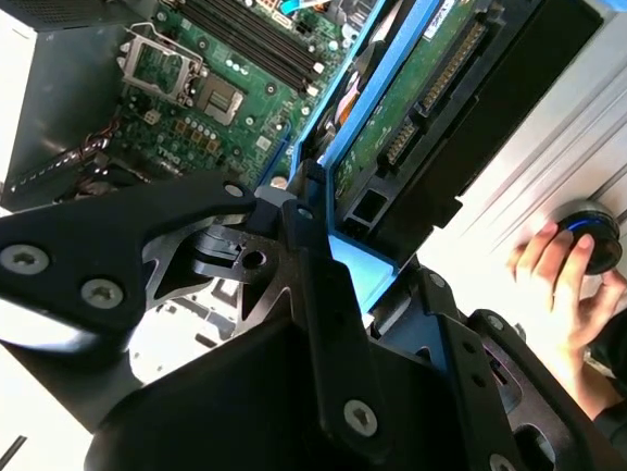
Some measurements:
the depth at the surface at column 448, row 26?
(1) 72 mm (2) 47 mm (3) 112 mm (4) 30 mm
(3) 112 mm

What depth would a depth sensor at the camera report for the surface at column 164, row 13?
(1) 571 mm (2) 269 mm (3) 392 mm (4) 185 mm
(3) 392 mm

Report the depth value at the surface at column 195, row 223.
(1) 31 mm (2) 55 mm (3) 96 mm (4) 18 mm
(3) 96 mm

